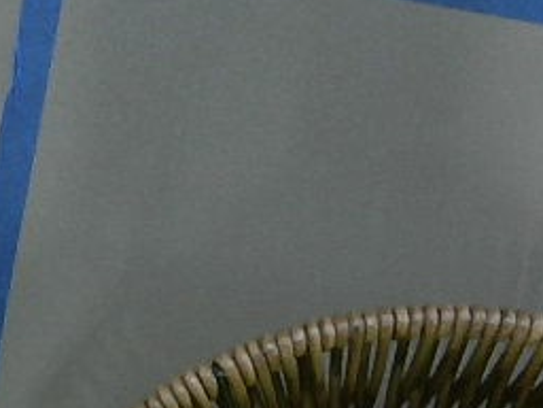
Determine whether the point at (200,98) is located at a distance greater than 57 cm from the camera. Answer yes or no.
No.
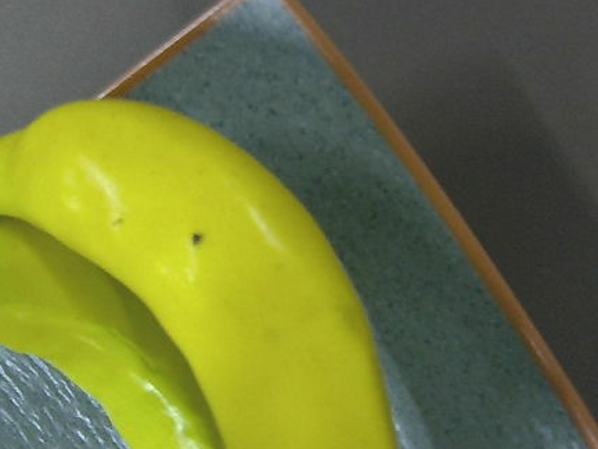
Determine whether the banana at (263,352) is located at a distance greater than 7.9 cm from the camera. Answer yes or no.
Yes.
